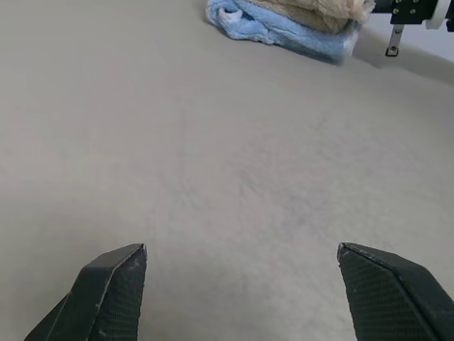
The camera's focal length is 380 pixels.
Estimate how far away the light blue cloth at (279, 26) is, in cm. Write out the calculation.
True span ≈ 15.6 cm
Endpoints: (207, 9), (353, 44)
Span in pixels = √((353 − 207)² + (44 − 9)²) = 150 px
Distance = focal length × true span / span in pixels = 380 × 15.6 / 150 = 39.5 cm
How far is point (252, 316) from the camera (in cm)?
16.1
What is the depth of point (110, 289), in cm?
7.4
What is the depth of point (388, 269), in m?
0.078
